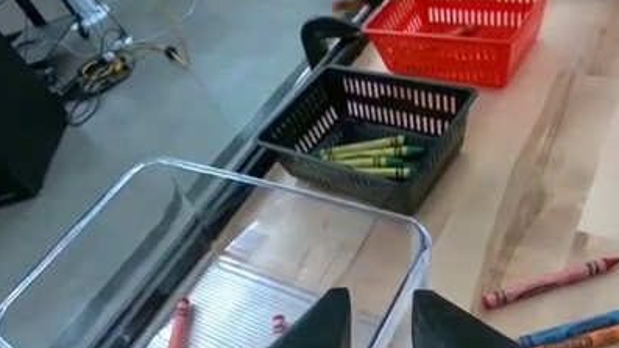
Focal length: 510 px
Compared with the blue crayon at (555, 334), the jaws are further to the left in the image.
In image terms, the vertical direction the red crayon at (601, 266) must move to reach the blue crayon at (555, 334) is down.
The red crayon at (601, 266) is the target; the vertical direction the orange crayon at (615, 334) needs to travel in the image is up.
